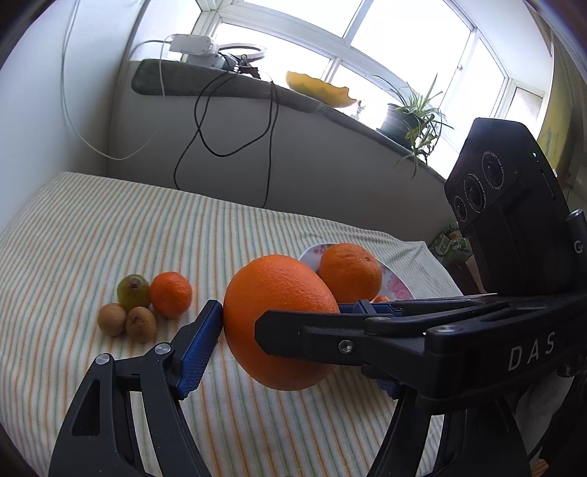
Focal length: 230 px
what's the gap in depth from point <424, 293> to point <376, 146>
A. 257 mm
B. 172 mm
B.
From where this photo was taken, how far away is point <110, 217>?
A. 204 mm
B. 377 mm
A.
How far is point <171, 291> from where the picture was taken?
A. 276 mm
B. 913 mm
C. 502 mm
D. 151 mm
D.
